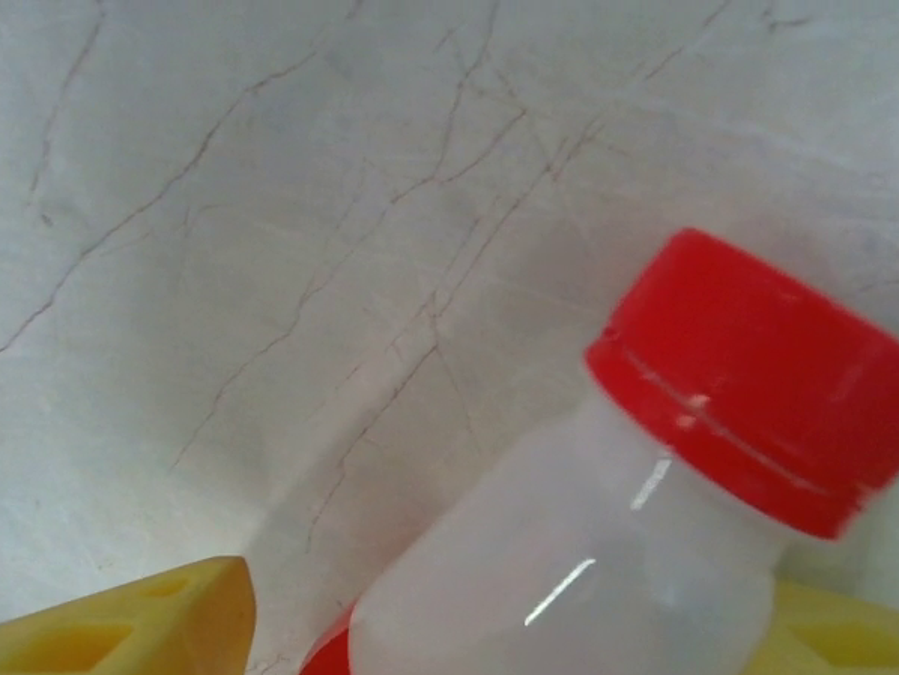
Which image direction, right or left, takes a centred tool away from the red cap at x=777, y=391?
left

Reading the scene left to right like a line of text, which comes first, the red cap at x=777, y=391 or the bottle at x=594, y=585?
the bottle

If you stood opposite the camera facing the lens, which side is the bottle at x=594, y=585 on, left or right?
left

